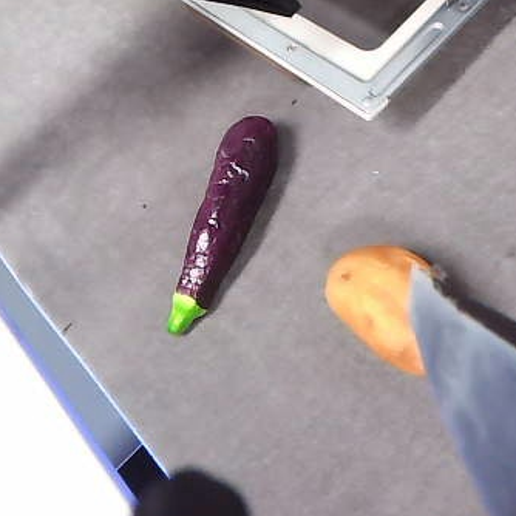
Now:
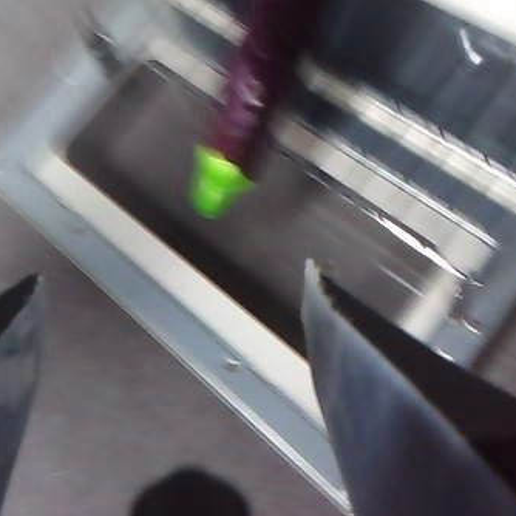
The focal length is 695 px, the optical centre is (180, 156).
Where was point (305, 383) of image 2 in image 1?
[345, 58]
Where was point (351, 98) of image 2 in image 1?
out of view
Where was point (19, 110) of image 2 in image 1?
out of view
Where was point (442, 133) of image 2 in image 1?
out of view
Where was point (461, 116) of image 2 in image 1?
out of view
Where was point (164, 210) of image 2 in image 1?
out of view
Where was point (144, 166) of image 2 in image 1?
out of view
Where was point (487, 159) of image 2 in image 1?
out of view
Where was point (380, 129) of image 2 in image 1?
out of view
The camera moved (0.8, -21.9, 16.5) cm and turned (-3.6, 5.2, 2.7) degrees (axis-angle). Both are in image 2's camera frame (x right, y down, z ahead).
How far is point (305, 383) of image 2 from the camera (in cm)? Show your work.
Match in image 1: (345, 58)
Lens distortion: small
With the camera's turn undone = (345, 58) rotated by (3.6, -5.2, -2.7) degrees = (275, 9)
Parallax in y = 9 − 383 = -374 px
Pixels from centre = 9 − 156 = -147 px
Depth = (focal length × move down − pixels from centre × move ahead) ÷ parallax = (695 × (-21.9) − (-147) × 16.5) ÷ (-374) = (-15220.5 − (-2425.5)) ÷ (-374) = -12795 ÷ (-374) = 34.2 cm
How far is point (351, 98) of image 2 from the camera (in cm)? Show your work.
Match in image 1: out of view, so can't triangulate
Depth by eye ≈ 38.1 cm
